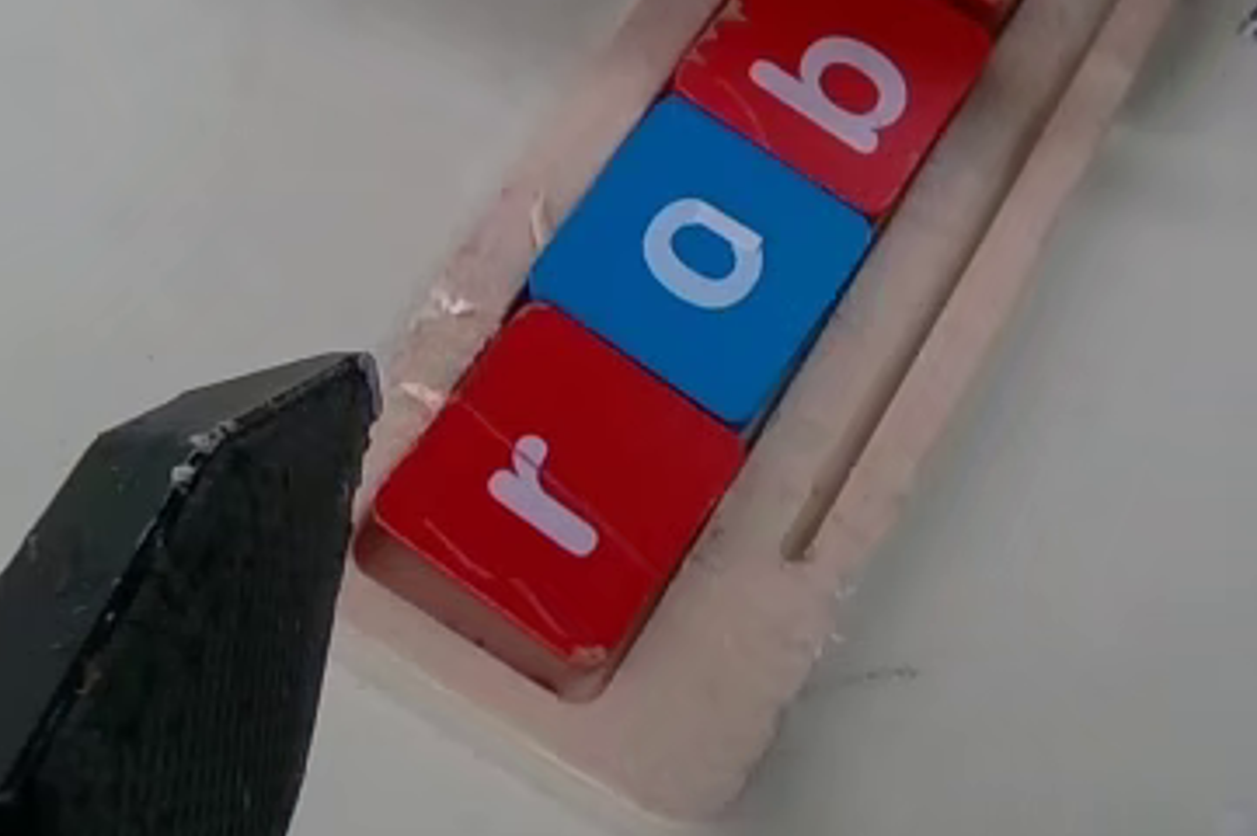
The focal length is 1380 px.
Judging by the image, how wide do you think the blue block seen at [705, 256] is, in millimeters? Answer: Approximately 31 millimeters.
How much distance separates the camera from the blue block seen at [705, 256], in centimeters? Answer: 16.2 centimeters.
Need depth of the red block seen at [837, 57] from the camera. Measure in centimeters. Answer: Somewhere near 17.2 centimeters.
